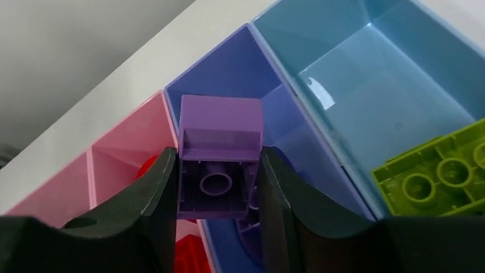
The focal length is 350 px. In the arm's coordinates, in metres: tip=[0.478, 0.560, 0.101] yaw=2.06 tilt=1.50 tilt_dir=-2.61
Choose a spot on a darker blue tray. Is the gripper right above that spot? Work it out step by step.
Darker blue tray: at (233, 64)
Spot straight below the gripper: (219, 156)
Gap right in the image ≈ -0.016 m, after correcting for the viewing angle (in raw pixels, the point is right of the landing spot)
Gap up in the image ≈ 0.097 m
Image right, in the arm's axes = (cos(yaw), sin(yaw)) = (cos(2.06), sin(2.06)) = (-0.470, 0.883)
Image up, in the arm's axes = (-sin(yaw), cos(yaw)) = (-0.883, -0.470)
Move = gap right × image right + gap up × image up = -0.016 × (-0.470, 0.883) + 0.097 × (-0.883, -0.470) = (-0.078, -0.060) m
New position = tip + move = (0.478, 0.560) + (-0.078, -0.060) = (0.400, 0.500) m
Length of the move = √((-0.078)² + (-0.060)²) = 0.098 m
Lined up (within 0.02 m)? 0.098 ≥ 0.02, so no
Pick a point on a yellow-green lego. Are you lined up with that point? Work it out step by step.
Yellow-green lego: at (448, 169)
Spot straight below the gripper: (219, 156)
Gap right in the image ≈ 0.084 m
Gap up in the image ≈ -0.003 m
Image right, in the arm's axes = (cos(yaw), sin(yaw)) = (cos(2.06), sin(2.06)) = (-0.470, 0.883)
Image up, in the arm's axes = (-sin(yaw), cos(yaw)) = (-0.883, -0.470)
Move = gap right × image right + gap up × image up = 0.084 × (-0.470, 0.883) + (-0.003) × (-0.883, -0.470) = (-0.037, 0.076) m
New position = tip + move = (0.478, 0.560) + (-0.037, 0.076) = (0.441, 0.636) m
Length of the move = √((-0.037)² + 0.076²) = 0.085 m
Lined up (within 0.02 m)? 0.085 ≥ 0.02, so no
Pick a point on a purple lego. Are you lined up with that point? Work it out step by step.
Purple lego: at (218, 159)
Spot straight below the gripper: (219, 156)
Gap right in the image ≈ 0.008 m
Gap up in the image ≈ -0.009 m
Image right, in the arm's axes = (cos(yaw), sin(yaw)) = (cos(2.06), sin(2.06)) = (-0.470, 0.883)
Image up, in the arm's axes = (-sin(yaw), cos(yaw)) = (-0.883, -0.470)
Move = gap right × image right + gap up × image up = 0.008 × (-0.470, 0.883) + (-0.009) × (-0.883, -0.470) = (0.004, 0.011) m
New position = tip + move = (0.478, 0.560) + (0.004, 0.011) = (0.482, 0.571) m
Length of the move = √(0.004² + 0.011²) = 0.012 m
Lined up (within 0.02 m)? 0.012 < 0.02, so yes
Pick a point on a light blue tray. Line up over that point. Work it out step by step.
Light blue tray: at (380, 46)
Spot straight below the gripper: (219, 156)
Gap right in the image ≈ 0.076 m
Gap up in the image ≈ 0.106 m
Image right, in the arm's axes = (cos(yaw), sin(yaw)) = (cos(2.06), sin(2.06)) = (-0.470, 0.883)
Image up, in the arm's axes = (-sin(yaw), cos(yaw)) = (-0.883, -0.470)
Move = gap right × image right + gap up × image up = 0.076 × (-0.470, 0.883) + 0.106 × (-0.883, -0.470) = (-0.129, 0.017) m
New position = tip + move = (0.478, 0.560) + (-0.129, 0.017) = (0.349, 0.577) m
Length of the move = √((-0.129)² + 0.017²) = 0.130 m
Lined up already (within 0.02 m)? 0.130 ≥ 0.02, so no
